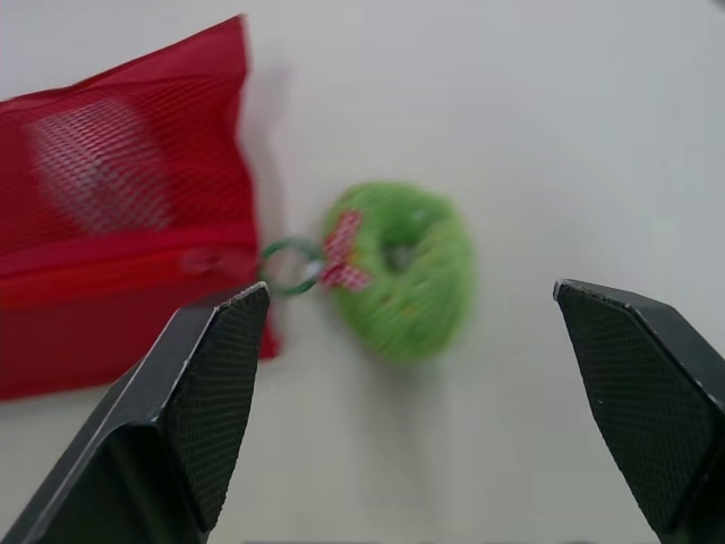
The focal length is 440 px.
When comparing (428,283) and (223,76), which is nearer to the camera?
(428,283)

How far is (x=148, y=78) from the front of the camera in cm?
21.0

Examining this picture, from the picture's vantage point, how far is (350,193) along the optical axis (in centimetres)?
18.4

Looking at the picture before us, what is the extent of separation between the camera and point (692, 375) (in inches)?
2.38

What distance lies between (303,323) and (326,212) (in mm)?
47

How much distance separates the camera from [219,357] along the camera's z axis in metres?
0.07

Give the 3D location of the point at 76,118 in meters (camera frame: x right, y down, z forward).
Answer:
(-0.134, -0.071, 0.203)

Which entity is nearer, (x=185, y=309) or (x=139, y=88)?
(x=185, y=309)

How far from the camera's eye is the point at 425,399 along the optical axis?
14.2 centimetres

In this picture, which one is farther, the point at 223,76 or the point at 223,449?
the point at 223,76

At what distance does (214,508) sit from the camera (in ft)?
0.22

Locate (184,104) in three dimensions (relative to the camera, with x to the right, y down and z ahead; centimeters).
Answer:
(-8.5, -7.8, 20.7)

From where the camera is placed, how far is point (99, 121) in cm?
20.1

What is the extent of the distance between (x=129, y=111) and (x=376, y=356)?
160 mm

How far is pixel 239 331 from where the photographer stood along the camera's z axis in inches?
3.23

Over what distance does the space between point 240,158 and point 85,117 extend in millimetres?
74

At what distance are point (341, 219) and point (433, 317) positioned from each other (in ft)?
0.18

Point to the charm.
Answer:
(402, 265)
